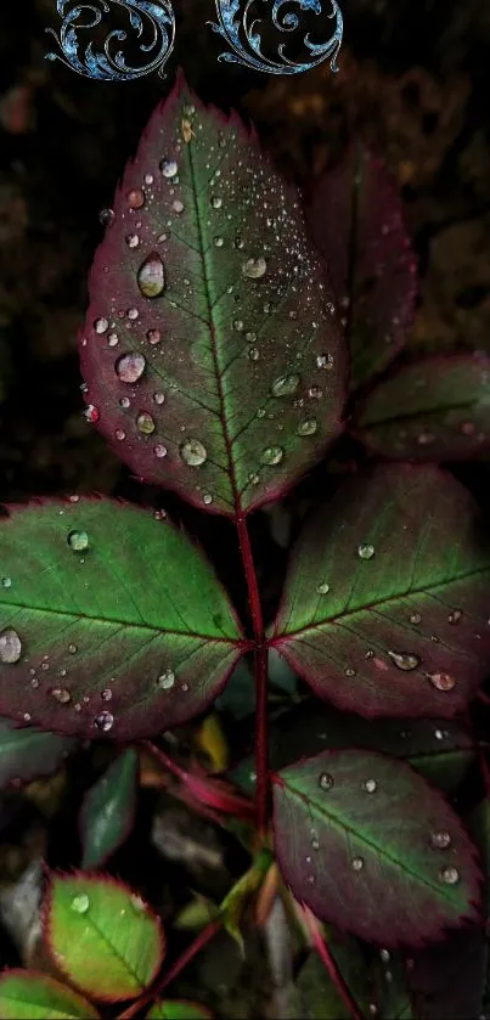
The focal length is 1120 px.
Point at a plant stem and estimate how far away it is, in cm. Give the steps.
Position in the image: (258, 678)
Opposite edges: (243, 518), (263, 837)
Size in the image = sqrt((263 - 243)^2 + (837 - 518)^2) = 320 px
Physical size ≈ 4.0 cm
Distance = focal length * physical size / size in the image = 1120 * 4.0 / 320 = 14.0 cm
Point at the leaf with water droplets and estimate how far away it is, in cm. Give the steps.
Position in the image: (212, 319)
Opposite edges: (182, 82), (230, 516)
Size in the image = sqrt((230 - 182)^2 + (516 - 82)^2) = 437 px
Physical size ≈ 4.9 cm
Distance = focal length * physical size / size in the image = 1120 * 4.9 / 437 = 12.6 cm
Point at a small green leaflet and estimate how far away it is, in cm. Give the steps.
Position in the image: (373, 847)
Opposite edges: (279, 772), (476, 918)
Size in the image = sqrt((476 - 279)^2 + (918 - 772)^2) = 245 px
Physical size ≈ 3.0 cm
Distance = focal length * physical size / size in the image = 1120 * 3.0 / 245 = 13.7 cm
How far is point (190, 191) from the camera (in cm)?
12.2
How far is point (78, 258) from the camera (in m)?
0.171
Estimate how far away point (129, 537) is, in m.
0.131
